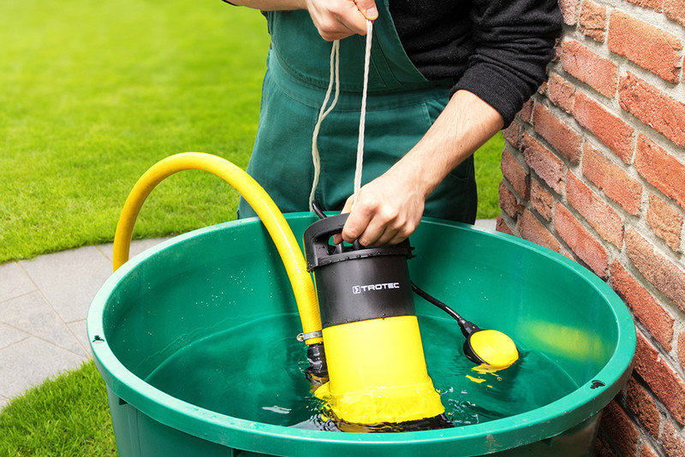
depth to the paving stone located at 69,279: 2.44 m
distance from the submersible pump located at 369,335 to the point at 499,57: 0.46 m
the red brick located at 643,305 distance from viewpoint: 1.54 m
